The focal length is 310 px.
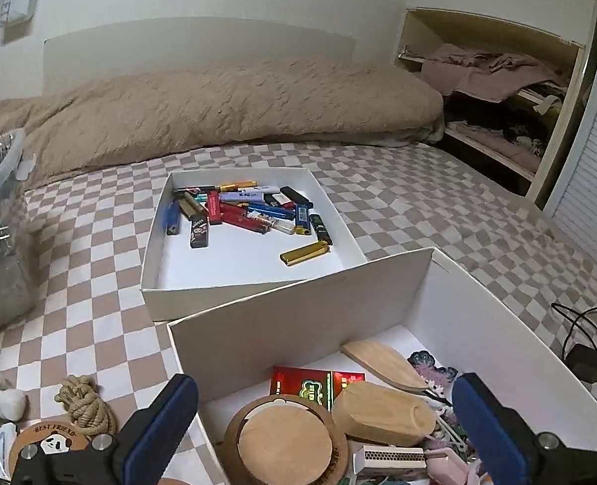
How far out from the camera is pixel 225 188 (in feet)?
1.810

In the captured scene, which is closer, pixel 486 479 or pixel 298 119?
pixel 486 479

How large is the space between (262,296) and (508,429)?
17.7cm

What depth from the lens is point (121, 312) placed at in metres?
0.315

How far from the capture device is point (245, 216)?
500mm

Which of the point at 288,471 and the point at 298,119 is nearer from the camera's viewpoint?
the point at 288,471

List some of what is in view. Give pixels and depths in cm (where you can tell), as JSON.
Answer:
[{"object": "shallow white tray", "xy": [246, 276]}, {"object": "rope knot", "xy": [85, 403]}, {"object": "panda coaster", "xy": [50, 439]}, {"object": "beige duvet", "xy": [226, 108], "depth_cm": 70.4}, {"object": "large white box", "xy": [474, 306], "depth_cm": 25.6}]

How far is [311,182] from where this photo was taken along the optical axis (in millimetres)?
571

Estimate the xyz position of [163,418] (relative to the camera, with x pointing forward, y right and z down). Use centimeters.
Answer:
(7.8, -4.4, 5.3)

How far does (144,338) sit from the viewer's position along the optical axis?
29.2 centimetres

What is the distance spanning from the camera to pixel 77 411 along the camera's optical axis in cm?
17.7

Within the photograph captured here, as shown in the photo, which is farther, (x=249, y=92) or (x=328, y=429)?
(x=249, y=92)

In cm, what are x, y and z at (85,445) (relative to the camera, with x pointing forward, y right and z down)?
(17.3, -19.5, 16.4)

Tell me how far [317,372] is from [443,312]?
149 mm

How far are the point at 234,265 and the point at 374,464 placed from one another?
303mm

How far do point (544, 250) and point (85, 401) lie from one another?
2.893 feet

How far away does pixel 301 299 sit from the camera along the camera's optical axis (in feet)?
0.770

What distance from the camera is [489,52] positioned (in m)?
0.880
